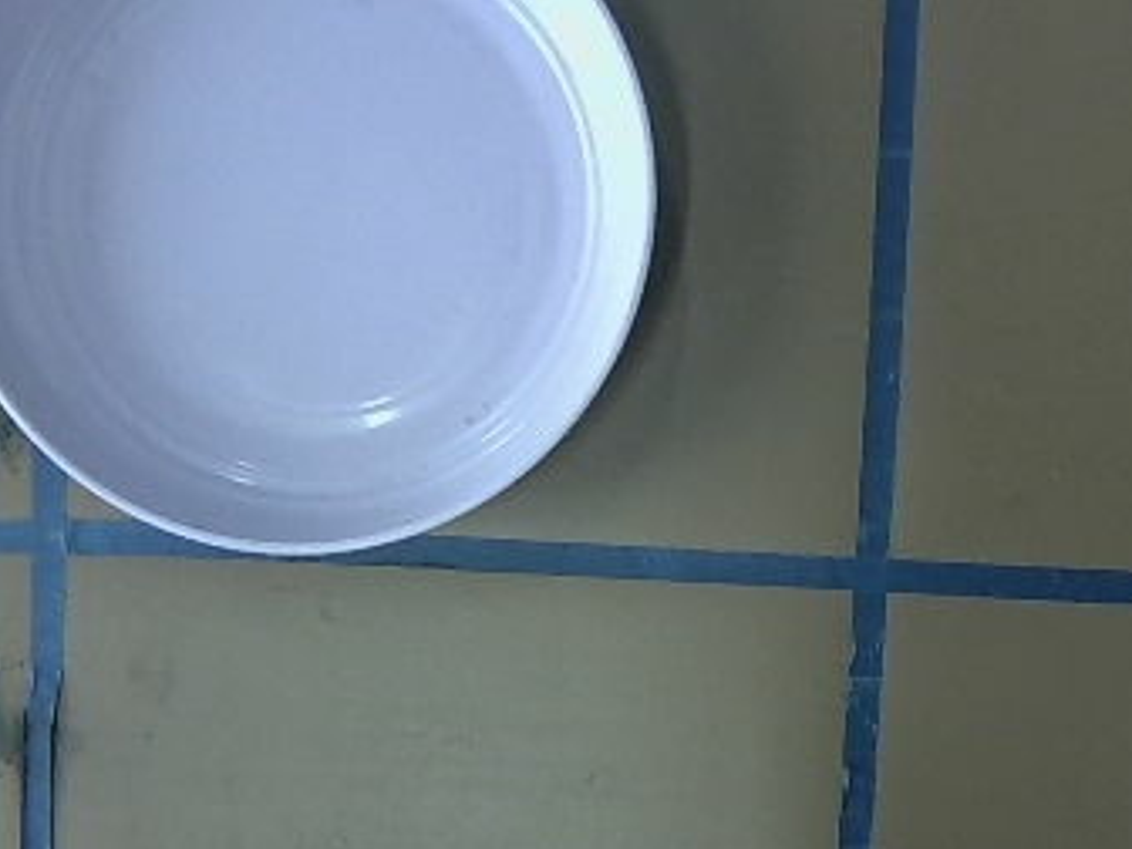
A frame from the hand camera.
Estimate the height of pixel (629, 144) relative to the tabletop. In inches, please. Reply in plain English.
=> It's 0.7 in up.
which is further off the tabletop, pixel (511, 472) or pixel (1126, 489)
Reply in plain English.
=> Pixel (511, 472) is higher.
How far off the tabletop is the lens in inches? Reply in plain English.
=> It's 17.8 in up.
